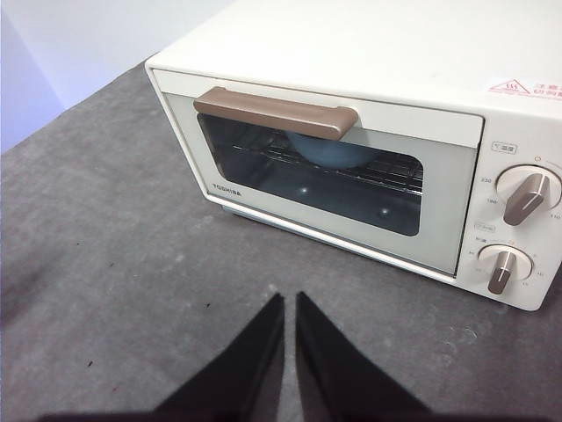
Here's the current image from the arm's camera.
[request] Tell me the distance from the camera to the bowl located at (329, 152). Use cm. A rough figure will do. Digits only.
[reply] 34
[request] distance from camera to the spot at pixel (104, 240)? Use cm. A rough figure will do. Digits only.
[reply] 50
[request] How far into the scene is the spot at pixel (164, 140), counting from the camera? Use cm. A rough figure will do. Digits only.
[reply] 65
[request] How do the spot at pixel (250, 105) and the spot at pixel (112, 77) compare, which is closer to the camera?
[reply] spot at pixel (250, 105)
